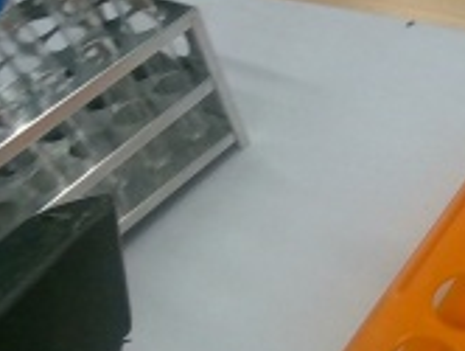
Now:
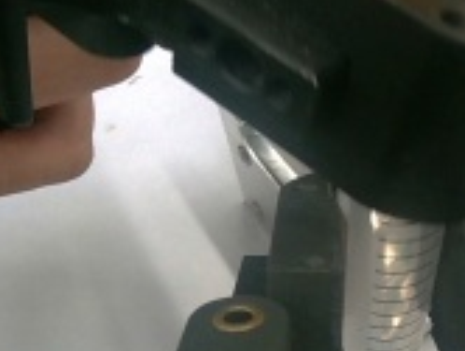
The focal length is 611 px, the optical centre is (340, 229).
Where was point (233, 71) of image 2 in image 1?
moved
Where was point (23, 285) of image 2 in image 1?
out of view
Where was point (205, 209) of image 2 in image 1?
out of view
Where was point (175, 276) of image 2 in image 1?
out of view
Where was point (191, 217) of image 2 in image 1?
out of view
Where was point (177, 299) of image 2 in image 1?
out of view
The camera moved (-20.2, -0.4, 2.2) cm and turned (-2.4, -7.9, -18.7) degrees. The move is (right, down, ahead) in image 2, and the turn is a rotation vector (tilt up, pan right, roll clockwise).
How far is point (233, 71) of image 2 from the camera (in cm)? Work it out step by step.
In image 1: it moved, so can't triangulate
Depth by eye: about 6.8 cm
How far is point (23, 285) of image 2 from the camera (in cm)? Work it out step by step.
In image 1: out of view, so can't triangulate
Depth by eye: about 24.3 cm
